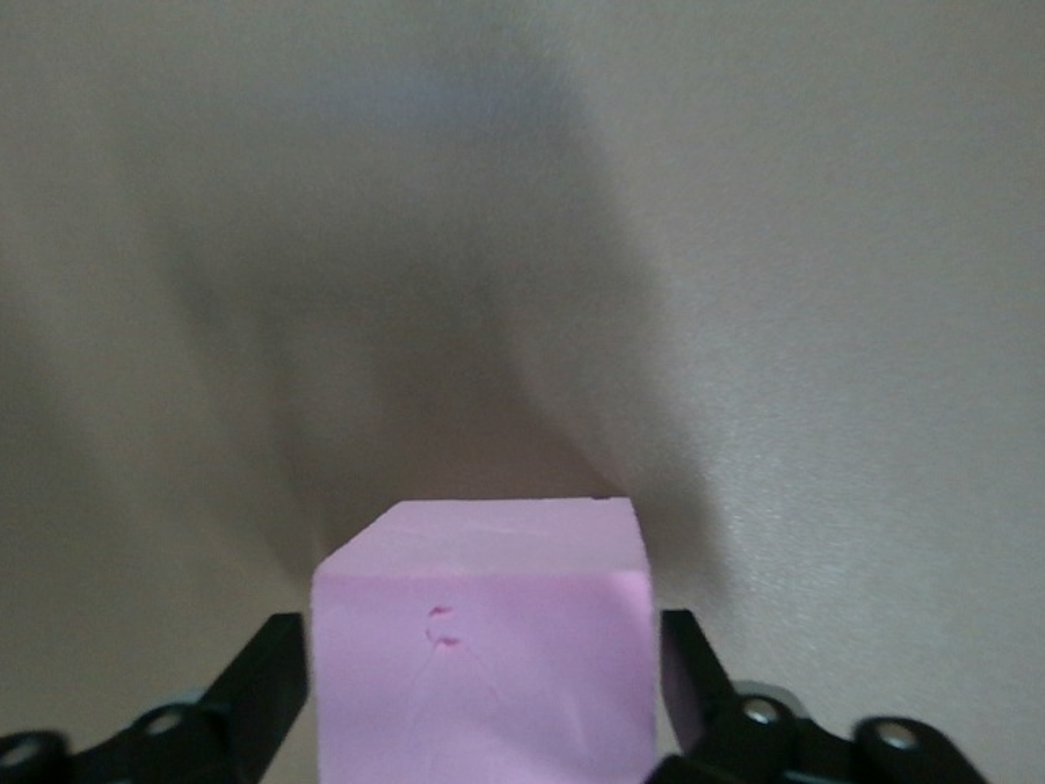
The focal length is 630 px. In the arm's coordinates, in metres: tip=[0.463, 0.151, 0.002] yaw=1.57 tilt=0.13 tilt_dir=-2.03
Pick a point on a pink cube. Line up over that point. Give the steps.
Pink cube: at (485, 645)
Spot straight below the gripper: (484, 624)
Offset right in the image ≈ 0.009 m
Offset up in the image ≈ 0.018 m (as if seen from straight overhead; perspective puts the point's pixel below the landing spot)
Image right, in the arm's axes = (cos(yaw), sin(yaw)) = (cos(1.57), sin(1.57)) = (0.001, 1.000)
Image up, in the arm's axes = (-sin(yaw), cos(yaw)) = (-1.000, 0.001)
Move = offset right × image right + offset up × image up = 0.009 × (0.001, 1.000) + 0.018 × (-1.000, 0.001) = (-0.018, 0.009) m
New position = tip + move = (0.463, 0.151) + (-0.018, 0.009) = (0.445, 0.160) m
Length of the move = √((-0.018)² + 0.009²) = 0.02012 m
Already lined up (within 0.02 m)? 0.02012 ≥ 0.02, so no
